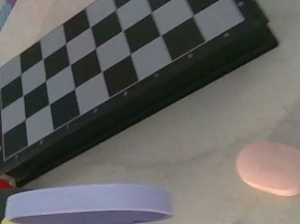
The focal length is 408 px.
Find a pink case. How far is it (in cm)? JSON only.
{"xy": [273, 167], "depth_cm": 33.5}
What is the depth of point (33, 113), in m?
0.509
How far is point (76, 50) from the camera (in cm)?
51.3
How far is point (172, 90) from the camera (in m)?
0.435
